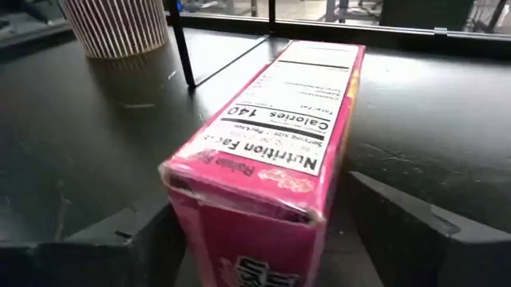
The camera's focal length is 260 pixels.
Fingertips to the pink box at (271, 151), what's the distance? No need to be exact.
roughly 4 cm
